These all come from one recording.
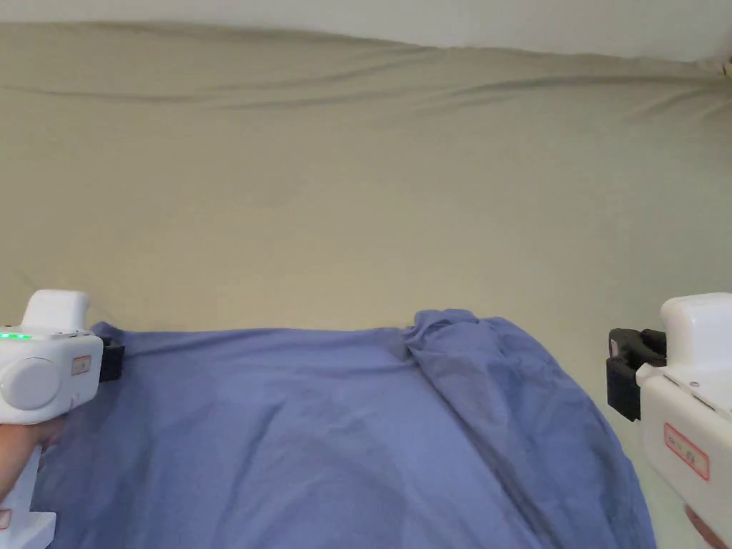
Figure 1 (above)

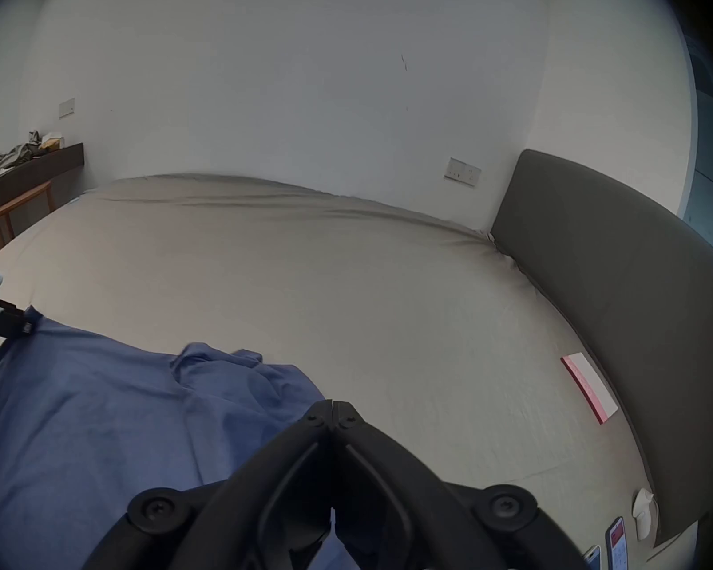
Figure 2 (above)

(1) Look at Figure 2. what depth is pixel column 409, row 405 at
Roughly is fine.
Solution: 31 cm
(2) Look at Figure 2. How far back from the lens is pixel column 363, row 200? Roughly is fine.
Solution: 107 cm
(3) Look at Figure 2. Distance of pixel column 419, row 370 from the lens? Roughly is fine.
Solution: 37 cm
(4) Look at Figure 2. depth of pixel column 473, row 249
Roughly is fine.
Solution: 95 cm
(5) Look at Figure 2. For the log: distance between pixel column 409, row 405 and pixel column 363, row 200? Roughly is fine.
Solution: 92 cm
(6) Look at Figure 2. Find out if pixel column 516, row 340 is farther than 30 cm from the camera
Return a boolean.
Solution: true
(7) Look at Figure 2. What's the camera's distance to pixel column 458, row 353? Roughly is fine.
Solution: 42 cm
